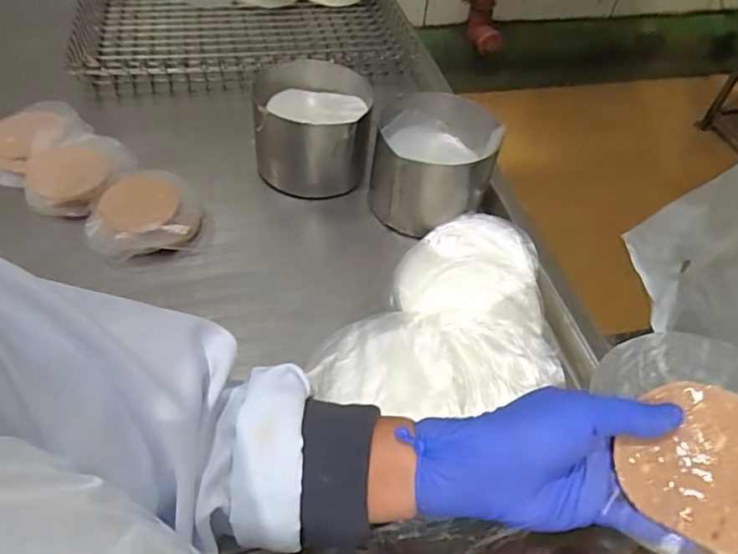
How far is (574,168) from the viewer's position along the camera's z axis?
1.940m

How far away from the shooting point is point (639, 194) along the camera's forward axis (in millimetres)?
1985

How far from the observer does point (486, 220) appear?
0.616 m

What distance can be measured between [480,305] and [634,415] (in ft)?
0.859

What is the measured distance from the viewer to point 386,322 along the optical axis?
54.6 cm

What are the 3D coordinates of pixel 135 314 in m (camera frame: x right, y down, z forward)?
(-0.133, 0.021, 0.311)

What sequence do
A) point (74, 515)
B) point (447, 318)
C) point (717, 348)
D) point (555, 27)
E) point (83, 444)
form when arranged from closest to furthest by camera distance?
point (74, 515)
point (83, 444)
point (717, 348)
point (447, 318)
point (555, 27)

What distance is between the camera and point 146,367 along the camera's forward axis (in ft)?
0.919

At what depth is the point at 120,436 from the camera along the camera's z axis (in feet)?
0.849

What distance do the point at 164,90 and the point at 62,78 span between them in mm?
127

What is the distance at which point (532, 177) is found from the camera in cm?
184.2

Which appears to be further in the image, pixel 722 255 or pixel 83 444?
pixel 722 255

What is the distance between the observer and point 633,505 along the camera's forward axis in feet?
0.956

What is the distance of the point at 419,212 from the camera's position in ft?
2.041

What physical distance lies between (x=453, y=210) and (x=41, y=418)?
48.4 cm

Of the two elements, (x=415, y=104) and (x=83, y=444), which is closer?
(x=83, y=444)

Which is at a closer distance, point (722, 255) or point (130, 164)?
point (130, 164)

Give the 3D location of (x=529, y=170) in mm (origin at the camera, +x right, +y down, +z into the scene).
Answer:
(538, -358, 1839)

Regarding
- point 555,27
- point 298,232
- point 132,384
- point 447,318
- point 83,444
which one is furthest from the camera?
point 555,27

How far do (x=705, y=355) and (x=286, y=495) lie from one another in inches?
9.92

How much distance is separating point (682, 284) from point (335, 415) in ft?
2.736

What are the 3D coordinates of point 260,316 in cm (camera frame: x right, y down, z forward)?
(-11.2, 4.1, 56.5)

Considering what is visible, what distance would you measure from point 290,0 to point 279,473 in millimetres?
880
